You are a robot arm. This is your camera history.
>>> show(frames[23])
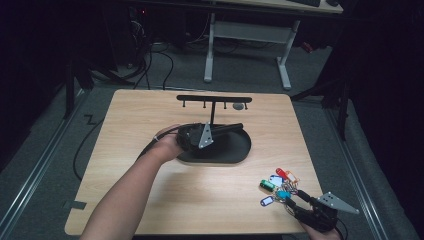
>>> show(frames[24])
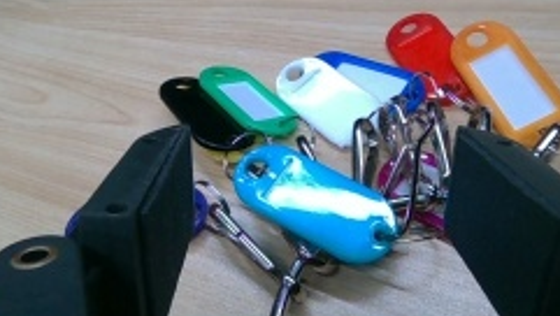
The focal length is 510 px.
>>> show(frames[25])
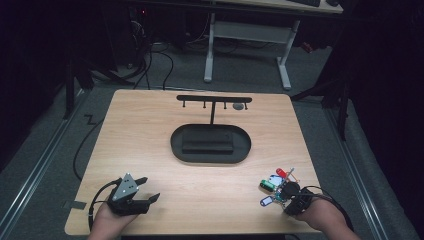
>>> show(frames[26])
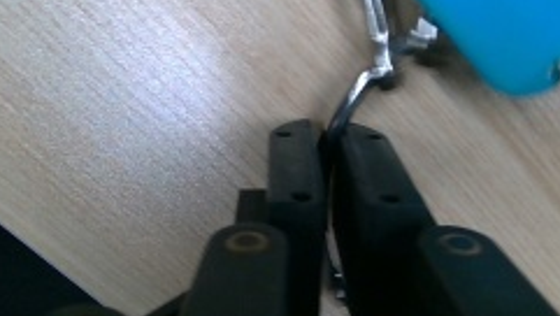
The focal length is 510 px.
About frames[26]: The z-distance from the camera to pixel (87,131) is 4.3 in.
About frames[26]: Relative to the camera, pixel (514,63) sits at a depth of 3.6 in.
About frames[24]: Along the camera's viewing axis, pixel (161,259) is 3.1 in out.
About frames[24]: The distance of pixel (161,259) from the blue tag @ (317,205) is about 2.5 in.
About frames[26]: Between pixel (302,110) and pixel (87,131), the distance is 1.8 in.
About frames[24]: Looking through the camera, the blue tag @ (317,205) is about 5.4 in away.
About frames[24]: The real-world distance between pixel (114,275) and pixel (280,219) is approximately 2.8 in.
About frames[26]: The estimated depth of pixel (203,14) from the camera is 3.9 in.
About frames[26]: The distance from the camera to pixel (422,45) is 3.8 in.
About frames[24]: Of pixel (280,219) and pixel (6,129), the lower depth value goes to pixel (280,219).
